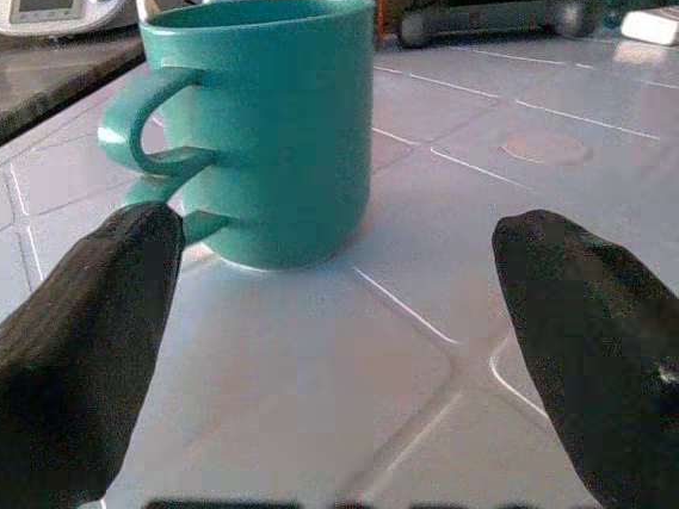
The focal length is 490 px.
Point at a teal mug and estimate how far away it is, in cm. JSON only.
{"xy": [258, 82], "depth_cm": 14.5}
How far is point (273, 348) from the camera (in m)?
0.154
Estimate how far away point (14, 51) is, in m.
0.695
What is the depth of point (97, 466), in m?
0.068
